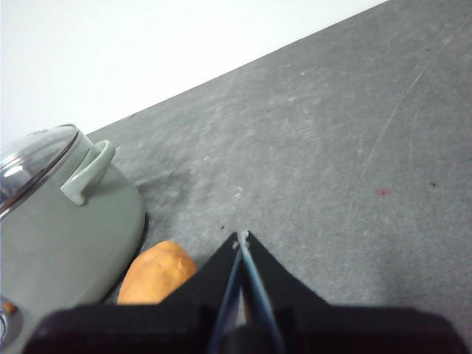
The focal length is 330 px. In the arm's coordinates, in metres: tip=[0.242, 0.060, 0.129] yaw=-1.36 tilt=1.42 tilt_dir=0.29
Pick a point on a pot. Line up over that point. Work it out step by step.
Pot: pixel (72, 212)
Going straight down, the gripper lands: below the image
Gap right in the image ≈ -0.179 m
Gap up in the image ≈ 0.142 m
Image right, in the arm's axes = (cos(yaw), sin(yaw)) = (cos(-1.36), sin(-1.36)) = (0.209, -0.978)
Image up, in the arm's axes = (-sin(yaw), cos(yaw)) = (0.978, 0.209)
Move = gap right × image right + gap up × image up = -0.179 × (0.209, -0.978) + 0.142 × (0.978, 0.209) = (0.101, 0.205) m
Target = tip + move = (0.242, 0.060) + (0.101, 0.205) = (0.343, 0.265) m
Distance to move = √(0.101² + 0.205²) = 0.229 m
Lined up before moving (within 0.02 m)? 0.229 ≥ 0.02, so no
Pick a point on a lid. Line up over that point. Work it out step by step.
Lid: pixel (28, 158)
Going straight down, the gripper lands: below the image
Gap right in the image ≈ -0.296 m
Gap up in the image ≈ 0.277 m
Image right, in the arm's axes = (cos(yaw), sin(yaw)) = (cos(-1.36), sin(-1.36)) = (0.209, -0.978)
Image up, in the arm's axes = (-sin(yaw), cos(yaw)) = (0.978, 0.209)
Move = gap right × image right + gap up × image up = -0.296 × (0.209, -0.978) + 0.277 × (0.978, 0.209) = (0.209, 0.347) m
Target = tip + move = (0.242, 0.060) + (0.209, 0.347) = (0.451, 0.407) m
Distance to move = √(0.209² + 0.347²) = 0.405 m
Lined up before moving (within 0.02 m)? 0.405 ≥ 0.02, so no
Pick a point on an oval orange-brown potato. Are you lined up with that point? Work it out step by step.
Oval orange-brown potato: pixel (163, 267)
Going straight down, the gripper lands: below the image
Gap right in the image ≈ -0.098 m
Gap up in the image ≈ 0.083 m
Image right, in the arm's axes = (cos(yaw), sin(yaw)) = (cos(-1.36), sin(-1.36)) = (0.209, -0.978)
Image up, in the arm's axes = (-sin(yaw), cos(yaw)) = (0.978, 0.209)
Move = gap right × image right + gap up × image up = -0.098 × (0.209, -0.978) + 0.083 × (0.978, 0.209) = (0.061, 0.113) m
Target = tip + move = (0.242, 0.060) + (0.061, 0.113) = (0.303, 0.173) m
Distance to move = √(0.061² + 0.113²) = 0.128 m
Lined up (within 0.02 m)? 0.128 ≥ 0.02, so no
